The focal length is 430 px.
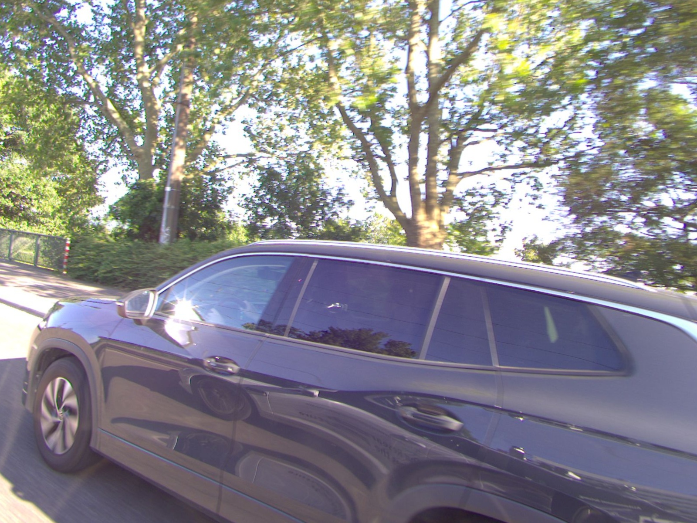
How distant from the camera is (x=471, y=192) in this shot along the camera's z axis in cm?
1531

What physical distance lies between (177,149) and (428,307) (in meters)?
13.4

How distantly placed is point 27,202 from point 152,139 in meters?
41.6

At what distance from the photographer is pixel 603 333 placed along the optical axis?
154cm

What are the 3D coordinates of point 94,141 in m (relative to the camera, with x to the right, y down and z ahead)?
(-13.04, -5.91, 22.39)

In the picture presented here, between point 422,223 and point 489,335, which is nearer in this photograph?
point 489,335

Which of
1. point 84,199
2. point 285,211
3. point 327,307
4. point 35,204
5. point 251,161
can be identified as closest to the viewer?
point 327,307

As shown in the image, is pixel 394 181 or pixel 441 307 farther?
pixel 394 181

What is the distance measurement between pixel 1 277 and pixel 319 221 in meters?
9.10

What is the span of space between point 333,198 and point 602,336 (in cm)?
1300

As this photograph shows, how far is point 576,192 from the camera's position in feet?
29.6

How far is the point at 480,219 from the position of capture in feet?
44.1

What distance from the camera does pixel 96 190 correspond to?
2145 centimetres

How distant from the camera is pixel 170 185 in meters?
13.5

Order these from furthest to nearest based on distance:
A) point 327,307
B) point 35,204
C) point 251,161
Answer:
point 35,204
point 251,161
point 327,307

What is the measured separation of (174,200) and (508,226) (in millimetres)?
11462

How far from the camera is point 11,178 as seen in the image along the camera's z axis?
4009cm

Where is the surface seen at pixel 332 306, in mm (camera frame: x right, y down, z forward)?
(-134, 373, 3687)

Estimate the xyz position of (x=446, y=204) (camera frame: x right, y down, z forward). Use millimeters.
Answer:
(2641, -1475, 11545)

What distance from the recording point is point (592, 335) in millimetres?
1440

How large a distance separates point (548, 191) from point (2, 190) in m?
53.5

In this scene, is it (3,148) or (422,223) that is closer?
(422,223)

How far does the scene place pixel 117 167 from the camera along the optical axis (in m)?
24.0
